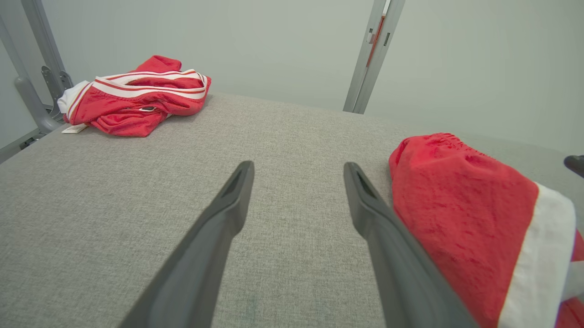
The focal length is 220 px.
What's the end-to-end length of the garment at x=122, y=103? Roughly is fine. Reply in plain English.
The actual length of the garment at x=122, y=103 is close to 196 mm.
